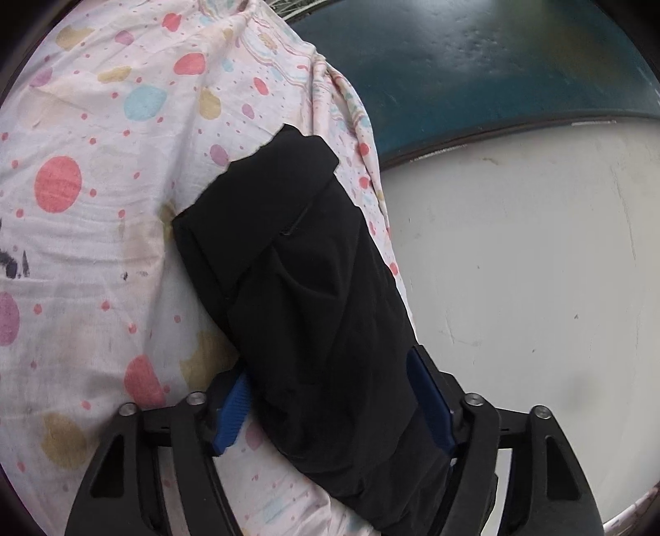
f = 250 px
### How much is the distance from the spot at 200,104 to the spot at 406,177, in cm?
Around 49.3cm, point to point.

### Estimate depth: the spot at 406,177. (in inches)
Maybe 20.6in.

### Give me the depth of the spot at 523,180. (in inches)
About 16.2in from the camera.

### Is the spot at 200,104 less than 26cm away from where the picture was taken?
Yes

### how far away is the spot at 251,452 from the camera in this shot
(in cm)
Maybe 9.9cm.

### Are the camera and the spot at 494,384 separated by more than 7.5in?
Yes

